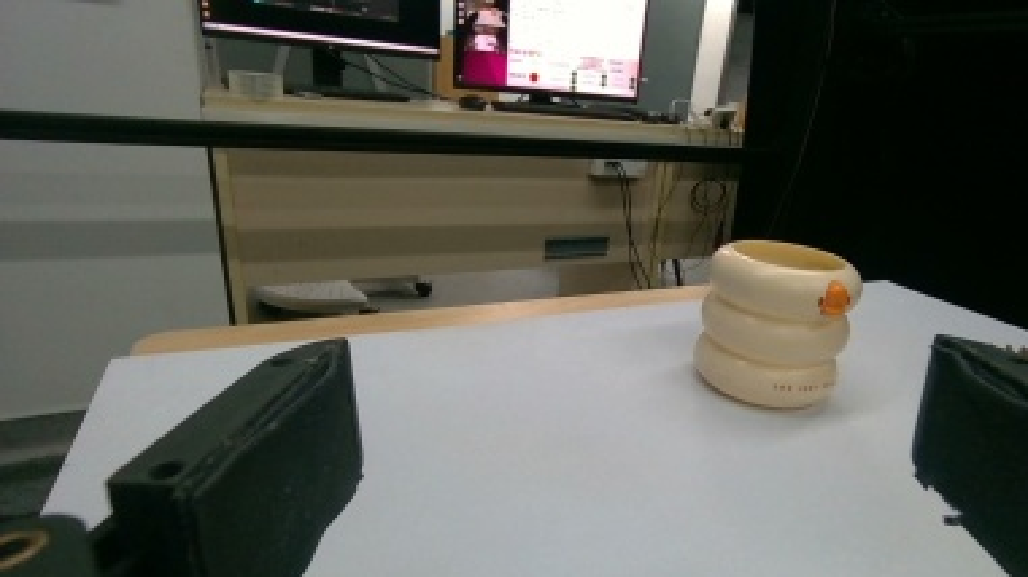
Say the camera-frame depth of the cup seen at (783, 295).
Estimated at 370 millimetres.
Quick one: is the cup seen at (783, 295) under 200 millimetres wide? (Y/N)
Y
